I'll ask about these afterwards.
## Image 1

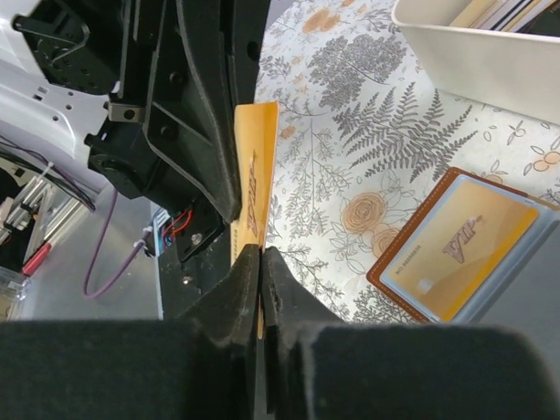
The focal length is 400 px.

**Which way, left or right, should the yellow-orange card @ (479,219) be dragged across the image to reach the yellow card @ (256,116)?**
left

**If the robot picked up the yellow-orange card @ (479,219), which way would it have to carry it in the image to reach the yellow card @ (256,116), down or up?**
up

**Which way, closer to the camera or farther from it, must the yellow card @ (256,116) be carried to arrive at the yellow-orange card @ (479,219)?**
farther

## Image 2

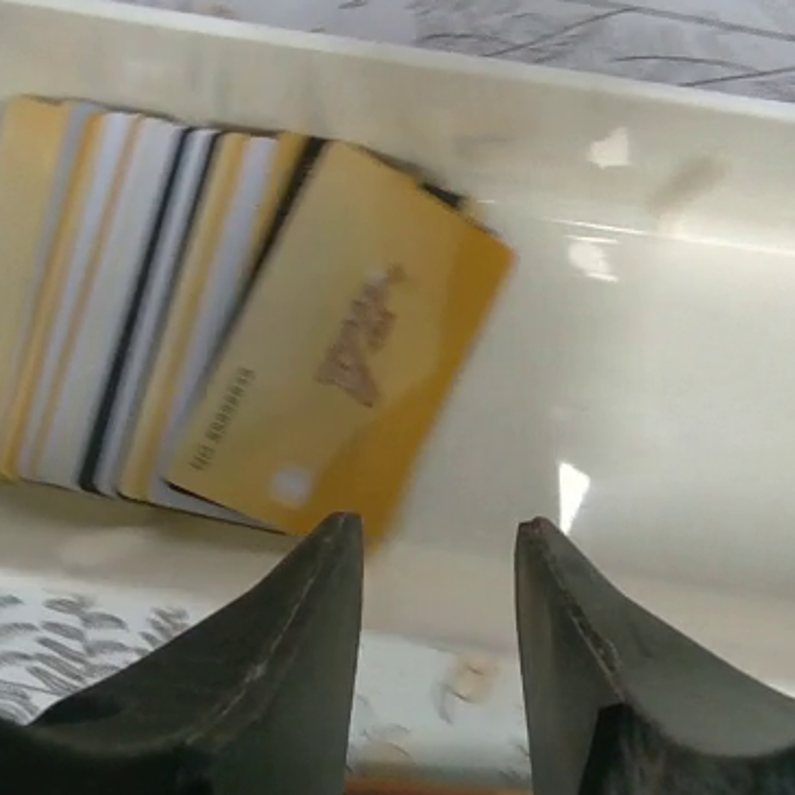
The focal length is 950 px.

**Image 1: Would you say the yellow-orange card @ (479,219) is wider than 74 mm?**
no

